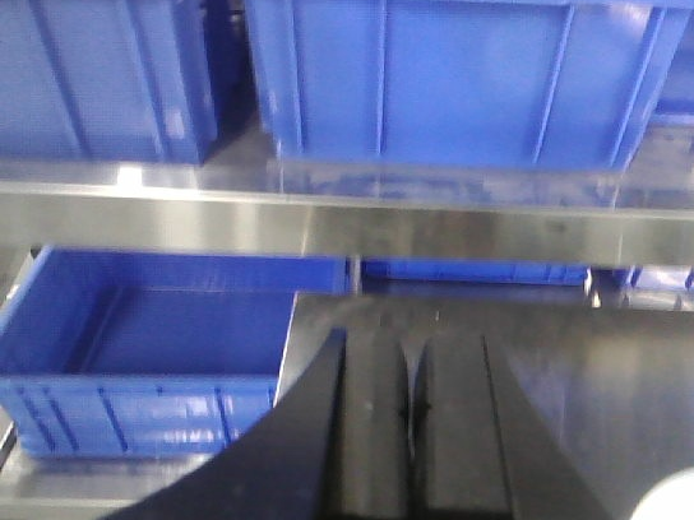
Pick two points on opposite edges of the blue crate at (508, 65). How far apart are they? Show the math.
Real size ≈ 28.7 cm
Edge pixels: (254, 65), (669, 65)
Apparent size = 669 - 254 = 415 px
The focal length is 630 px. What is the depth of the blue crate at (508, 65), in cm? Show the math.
Depth = focal length * real size / apparent size = 630 * 28.7 / 415 = 43.6 cm
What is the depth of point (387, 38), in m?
0.414
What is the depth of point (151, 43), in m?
0.427
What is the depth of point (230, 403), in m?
0.773
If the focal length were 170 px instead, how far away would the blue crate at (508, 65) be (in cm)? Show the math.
Depth = focal length * real size / apparent size = 170 * 28.7 / 415 = 11.8 cm
